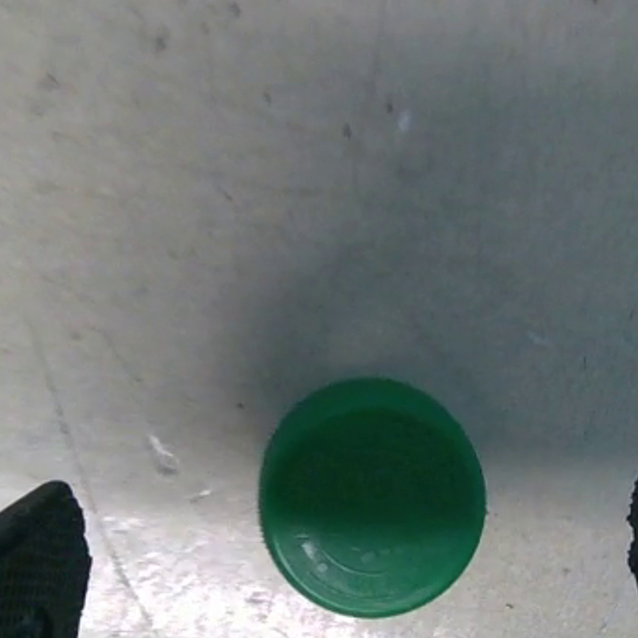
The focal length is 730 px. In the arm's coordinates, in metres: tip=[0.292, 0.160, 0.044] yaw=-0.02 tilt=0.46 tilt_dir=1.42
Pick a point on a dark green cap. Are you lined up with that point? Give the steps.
Dark green cap: at (372, 497)
Going straight down, the gripper lands at: (348, 462)
Error right in the image ≈ 0.004 m
Error up in the image ≈ -0.006 m
Image right, in the arm's axes = (cos(yaw), sin(yaw)) = (cos(-0.02), sin(-0.02)) = (1.000, -0.020)
Image up, in the arm's axes = (-sin(yaw), cos(yaw)) = (0.020, 1.000)
Move = error right × image right + error up × image up = 0.004 × (1.000, -0.020) + (-0.006) × (0.020, 1.000) = (0.004, -0.006) m
Goal = tip + move = (0.292, 0.160) + (0.004, -0.006) = (0.296, 0.154) m
Distance to move = √(0.004² + (-0.006)²) = 0.007 m
Lined up (within 0.02 m)? 0.007 < 0.02, so yes
